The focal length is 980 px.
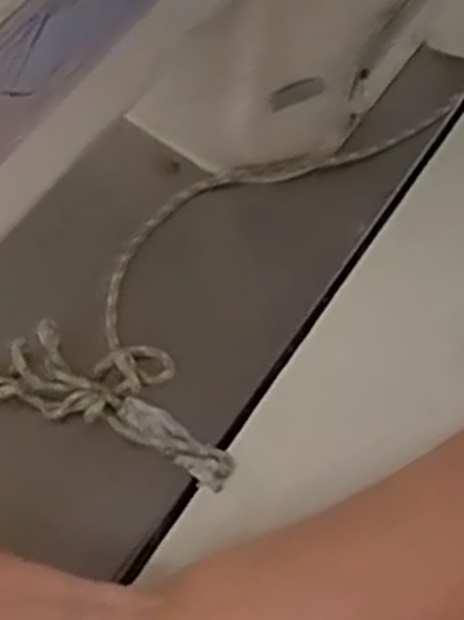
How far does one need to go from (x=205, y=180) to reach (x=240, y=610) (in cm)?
15.3

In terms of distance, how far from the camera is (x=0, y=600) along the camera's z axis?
25.8 cm

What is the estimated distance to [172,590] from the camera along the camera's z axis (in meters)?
0.269

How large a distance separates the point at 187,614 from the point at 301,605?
31mm

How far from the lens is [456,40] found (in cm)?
31.4

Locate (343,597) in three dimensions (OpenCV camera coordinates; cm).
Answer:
(3.0, 7.7, 26.8)

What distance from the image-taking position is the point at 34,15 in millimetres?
142

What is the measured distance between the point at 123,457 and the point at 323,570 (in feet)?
0.254

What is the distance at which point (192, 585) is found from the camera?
0.887 ft

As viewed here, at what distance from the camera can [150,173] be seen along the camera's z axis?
1.181ft

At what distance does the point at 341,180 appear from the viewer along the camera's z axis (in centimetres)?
36.9

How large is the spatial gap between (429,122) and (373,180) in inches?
1.28

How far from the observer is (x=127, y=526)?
314mm

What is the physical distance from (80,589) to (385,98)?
211 mm

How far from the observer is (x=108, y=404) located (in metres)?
0.316

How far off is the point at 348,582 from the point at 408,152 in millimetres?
167

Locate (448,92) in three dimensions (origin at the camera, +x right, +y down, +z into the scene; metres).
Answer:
(0.081, -0.082, 0.375)

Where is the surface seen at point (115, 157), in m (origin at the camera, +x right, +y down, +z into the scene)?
(-0.042, -0.056, 0.356)
